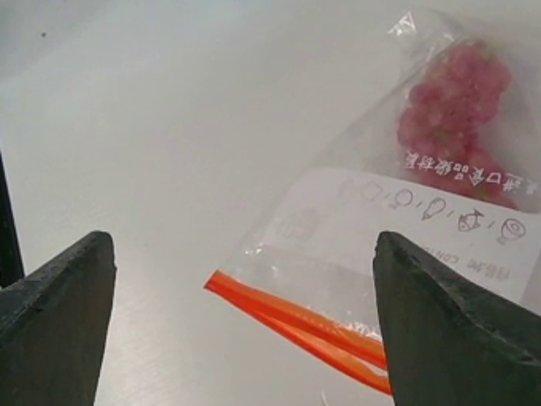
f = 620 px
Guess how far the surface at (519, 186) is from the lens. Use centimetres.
Close to 40.9 cm.
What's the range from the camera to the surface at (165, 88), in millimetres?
The surface at (165, 88) sits about 510 mm away.
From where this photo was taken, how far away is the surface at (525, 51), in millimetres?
443 mm from the camera.
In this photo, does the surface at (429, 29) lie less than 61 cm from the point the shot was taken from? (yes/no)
Yes.
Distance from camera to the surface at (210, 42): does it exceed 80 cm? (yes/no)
No.
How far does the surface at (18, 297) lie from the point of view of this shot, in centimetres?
It's about 10.0 cm away.
